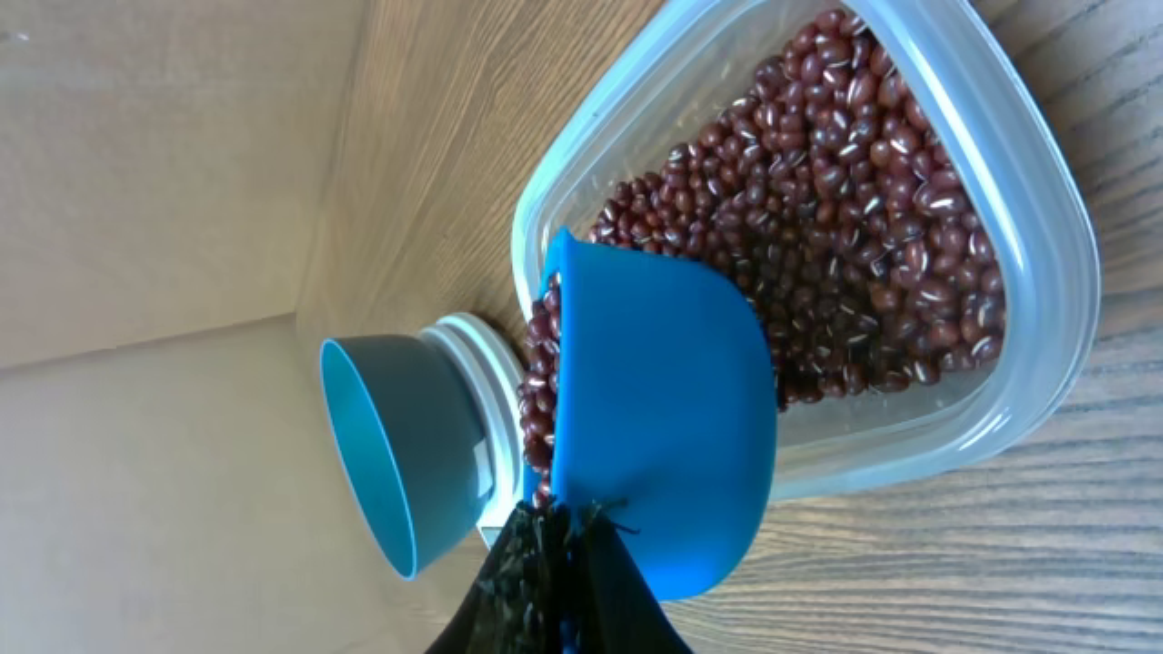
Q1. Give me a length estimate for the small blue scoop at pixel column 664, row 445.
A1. About 6.6 centimetres, I think.

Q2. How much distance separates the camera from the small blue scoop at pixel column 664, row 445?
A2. About 10.2 centimetres from the camera.

